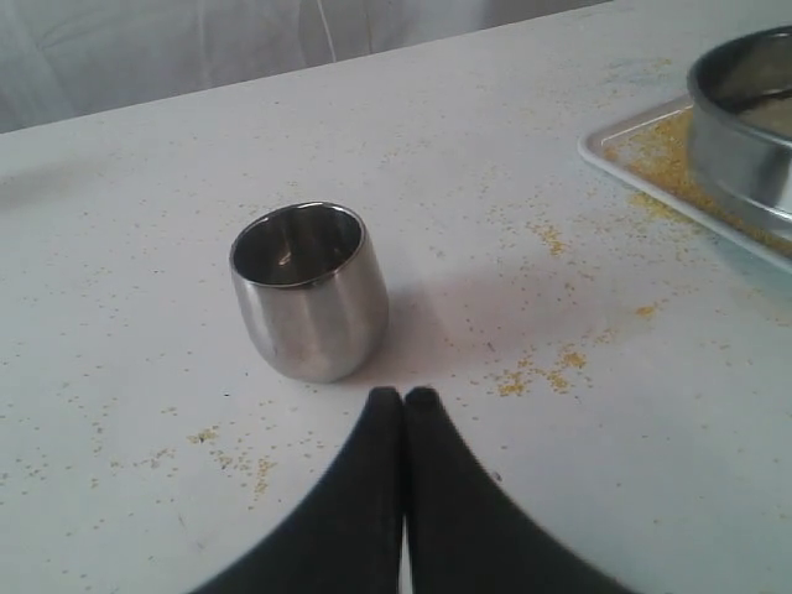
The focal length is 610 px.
In the photo, is the white tray at <592, 145> right or left of the small steel cup?
Answer: right
Is a finger opening of 10 cm wide enough for the small steel cup?
Answer: yep
To end up at the small steel cup, does the white tray at <592, 145> have to move farther from the camera or closer to it?
Answer: closer
